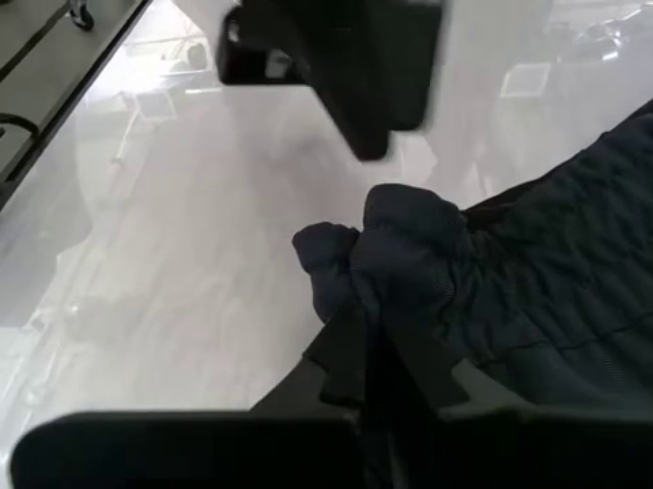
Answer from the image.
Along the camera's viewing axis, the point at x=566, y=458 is 3.5 cm out.
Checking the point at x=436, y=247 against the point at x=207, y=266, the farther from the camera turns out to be the point at x=207, y=266.
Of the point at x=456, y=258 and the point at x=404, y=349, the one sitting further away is the point at x=456, y=258.
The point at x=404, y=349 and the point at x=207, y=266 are 12.8 cm apart.
